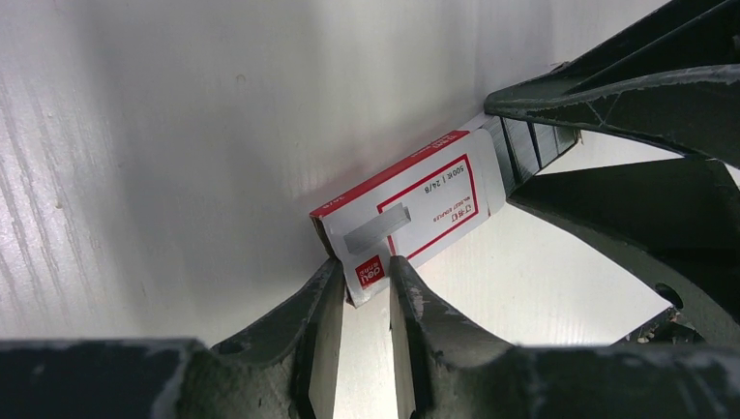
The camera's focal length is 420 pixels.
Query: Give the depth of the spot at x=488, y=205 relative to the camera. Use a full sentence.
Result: The spot at x=488, y=205 has a depth from the camera of 16.9 centimeters.
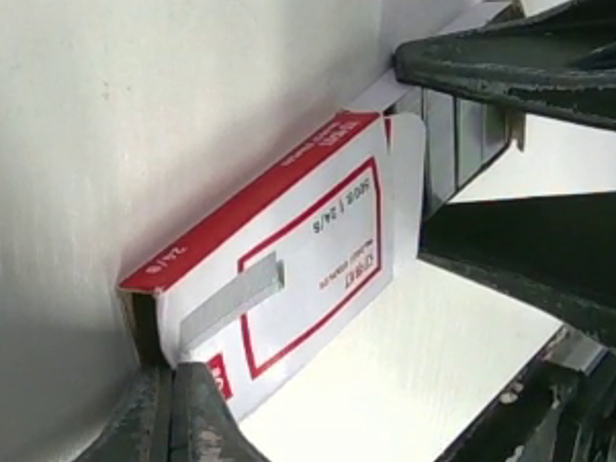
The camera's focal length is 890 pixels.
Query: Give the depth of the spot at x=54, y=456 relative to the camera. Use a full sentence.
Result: The spot at x=54, y=456 has a depth from the camera of 13.2 centimeters.
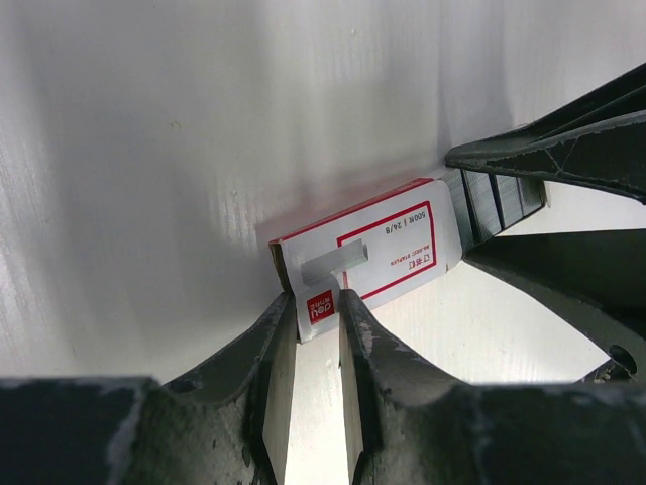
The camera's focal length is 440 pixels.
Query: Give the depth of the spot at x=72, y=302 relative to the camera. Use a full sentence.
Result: The spot at x=72, y=302 has a depth from the camera of 11.3 centimeters.
